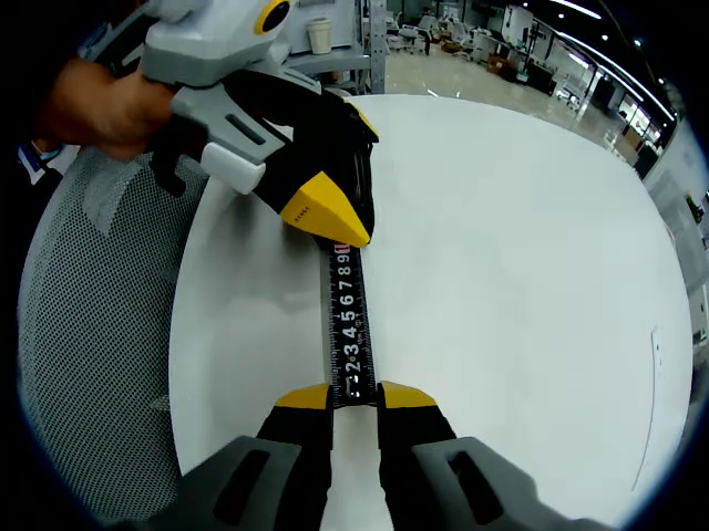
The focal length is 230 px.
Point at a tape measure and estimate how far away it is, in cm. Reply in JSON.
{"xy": [350, 342], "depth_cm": 12.7}
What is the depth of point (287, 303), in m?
0.157
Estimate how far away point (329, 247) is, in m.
0.161
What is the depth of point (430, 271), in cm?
16.3
